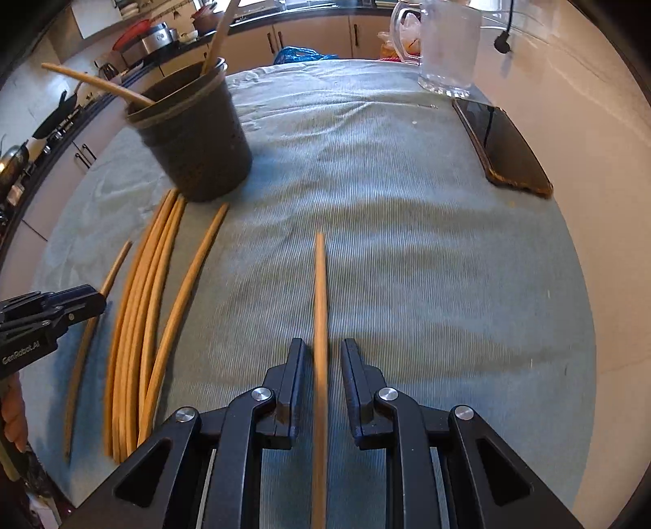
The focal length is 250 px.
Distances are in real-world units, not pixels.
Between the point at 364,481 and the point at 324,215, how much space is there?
0.533ft

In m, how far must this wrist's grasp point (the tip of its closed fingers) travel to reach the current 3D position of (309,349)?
0.007

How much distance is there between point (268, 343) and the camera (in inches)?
5.25

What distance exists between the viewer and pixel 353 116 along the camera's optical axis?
0.215 m

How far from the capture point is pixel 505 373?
0.355 feet

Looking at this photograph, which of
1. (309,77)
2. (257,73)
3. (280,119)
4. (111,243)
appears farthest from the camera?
(257,73)

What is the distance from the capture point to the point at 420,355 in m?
0.122

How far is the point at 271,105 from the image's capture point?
24.7 centimetres

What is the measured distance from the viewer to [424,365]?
0.390 feet

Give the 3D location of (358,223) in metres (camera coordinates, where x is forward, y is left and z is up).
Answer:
(0.159, -0.025, 0.038)

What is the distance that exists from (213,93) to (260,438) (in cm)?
18.3

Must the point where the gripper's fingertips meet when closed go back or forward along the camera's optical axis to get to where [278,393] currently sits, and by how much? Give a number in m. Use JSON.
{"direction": "back", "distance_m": 0.046}

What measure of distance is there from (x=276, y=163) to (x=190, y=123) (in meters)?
0.087

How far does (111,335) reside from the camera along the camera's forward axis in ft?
0.474

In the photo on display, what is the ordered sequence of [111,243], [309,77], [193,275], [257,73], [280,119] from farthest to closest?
[257,73], [309,77], [280,119], [111,243], [193,275]

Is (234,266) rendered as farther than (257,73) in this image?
No

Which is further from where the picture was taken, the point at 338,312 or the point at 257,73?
the point at 257,73

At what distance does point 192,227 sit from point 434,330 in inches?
7.28

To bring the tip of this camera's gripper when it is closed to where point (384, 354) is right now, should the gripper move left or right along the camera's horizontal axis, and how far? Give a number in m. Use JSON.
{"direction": "right", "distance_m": 0.032}

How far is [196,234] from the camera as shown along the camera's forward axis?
173 mm

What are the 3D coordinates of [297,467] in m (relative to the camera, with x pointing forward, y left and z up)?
(0.103, 0.012, -0.096)

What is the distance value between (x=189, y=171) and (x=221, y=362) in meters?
0.137

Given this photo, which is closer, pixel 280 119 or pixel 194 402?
pixel 194 402

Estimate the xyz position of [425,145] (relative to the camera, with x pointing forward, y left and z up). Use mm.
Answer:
(190, -95, 124)

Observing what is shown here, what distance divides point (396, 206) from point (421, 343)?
0.092 metres

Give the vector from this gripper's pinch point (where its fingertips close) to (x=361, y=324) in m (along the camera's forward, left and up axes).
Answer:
(0.003, -0.021, 0.013)

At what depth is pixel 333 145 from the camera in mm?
196
